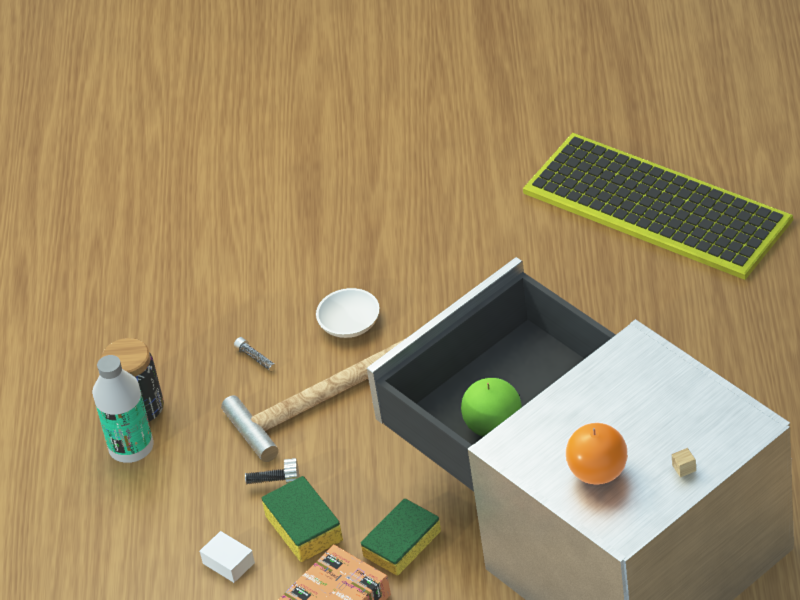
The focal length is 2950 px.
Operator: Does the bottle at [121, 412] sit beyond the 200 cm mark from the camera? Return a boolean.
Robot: true
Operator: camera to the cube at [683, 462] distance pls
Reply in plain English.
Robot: That's 344 cm.
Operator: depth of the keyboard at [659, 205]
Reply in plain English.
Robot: Around 408 cm.
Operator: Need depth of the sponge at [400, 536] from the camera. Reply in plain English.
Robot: Looks like 370 cm.
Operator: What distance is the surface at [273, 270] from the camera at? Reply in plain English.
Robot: I'd estimate 410 cm.
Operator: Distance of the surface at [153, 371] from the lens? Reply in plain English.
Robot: Somewhere near 388 cm.
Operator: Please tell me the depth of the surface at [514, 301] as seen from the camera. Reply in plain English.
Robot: It's about 377 cm away.
